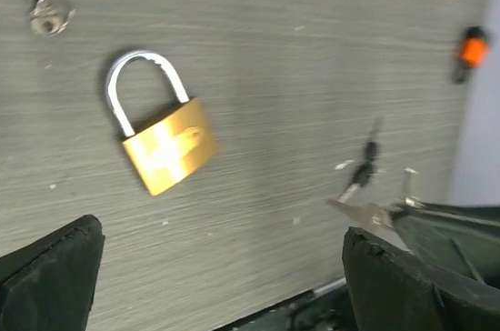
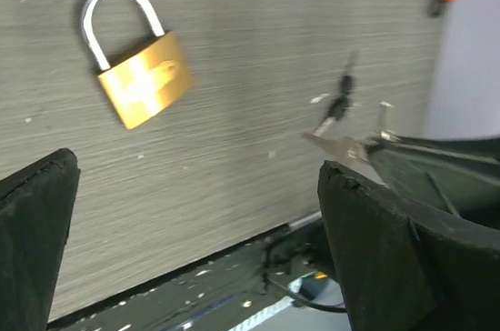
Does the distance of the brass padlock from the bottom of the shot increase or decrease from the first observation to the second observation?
Increase.
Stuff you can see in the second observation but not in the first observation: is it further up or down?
Down.
